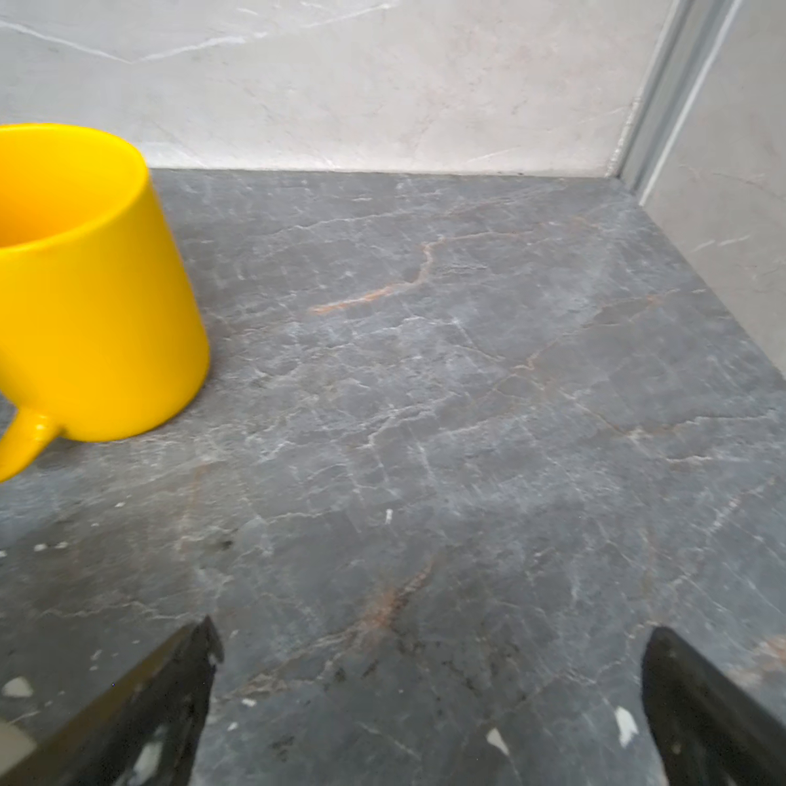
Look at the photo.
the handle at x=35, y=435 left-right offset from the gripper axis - Left by 6.0 in
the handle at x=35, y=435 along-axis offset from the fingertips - 3.5 in
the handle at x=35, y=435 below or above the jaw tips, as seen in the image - Above
